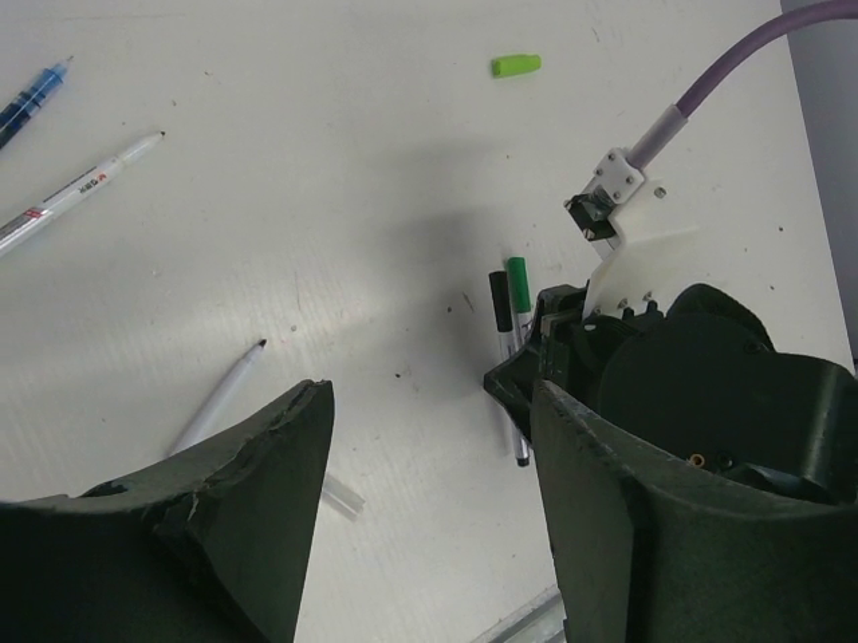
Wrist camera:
**Question:** Tell me the sideways distance I'd have to cover to line up with the blue pen @ [31, 99].
**Answer:** 202 millimetres to the left

**Question:** The white pen @ [94, 180] sideways from the fingers: how far?
**Answer:** 178 millimetres to the left

**Question:** Going 310 millimetres along the direction the fingers point: short of the white pen @ [94, 180] still? Answer yes or no.
**Answer:** no

**Question:** Going 230 millimetres along the direction the fingers point: short of the blue pen @ [31, 99] still? Answer yes or no.
**Answer:** no

